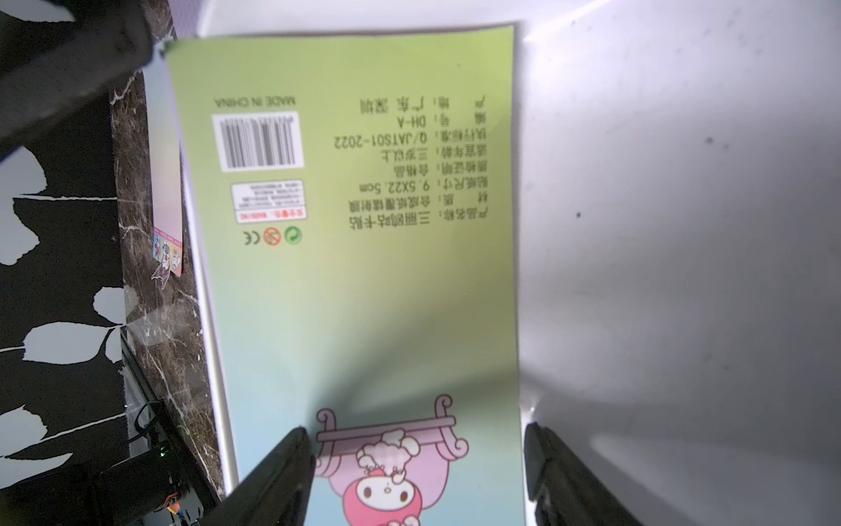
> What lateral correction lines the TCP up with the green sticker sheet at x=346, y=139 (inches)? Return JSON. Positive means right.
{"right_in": -0.8}
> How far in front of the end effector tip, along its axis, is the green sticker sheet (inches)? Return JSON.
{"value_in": 1.1}
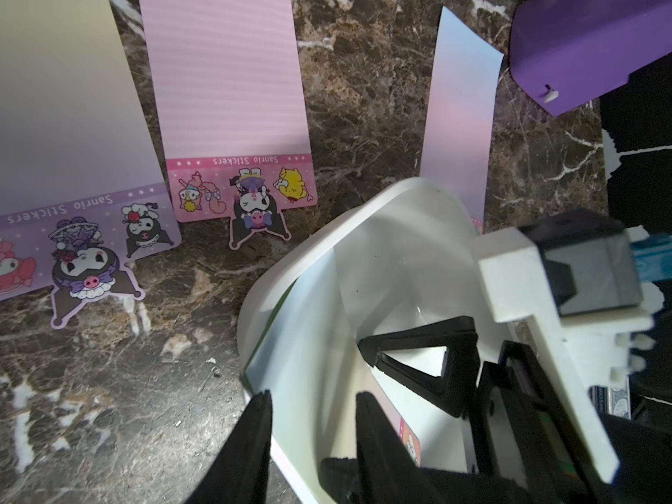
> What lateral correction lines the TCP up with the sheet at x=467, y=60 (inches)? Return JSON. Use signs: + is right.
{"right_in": 6.3}
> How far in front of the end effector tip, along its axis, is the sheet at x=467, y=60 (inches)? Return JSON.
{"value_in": 10.4}
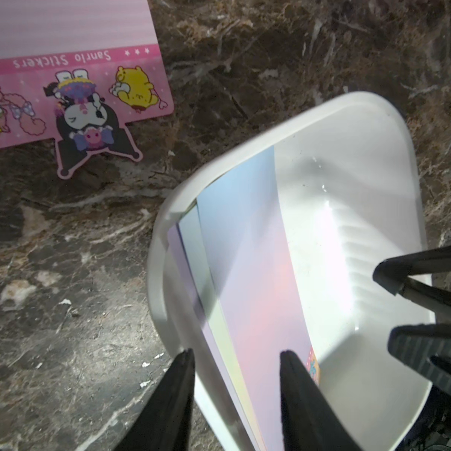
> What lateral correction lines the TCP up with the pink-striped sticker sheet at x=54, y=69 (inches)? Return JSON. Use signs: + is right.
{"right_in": -3.4}
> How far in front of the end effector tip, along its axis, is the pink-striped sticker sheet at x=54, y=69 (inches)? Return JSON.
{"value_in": 3.1}
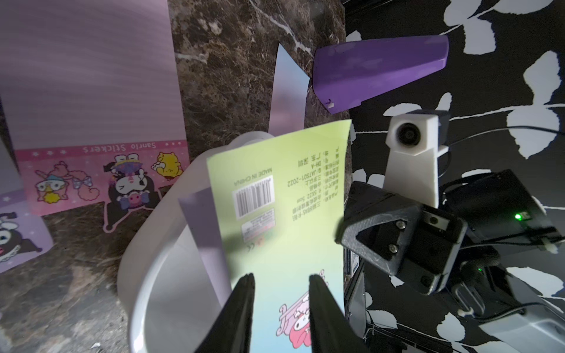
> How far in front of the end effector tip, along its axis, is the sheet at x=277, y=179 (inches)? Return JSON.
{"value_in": 1.2}
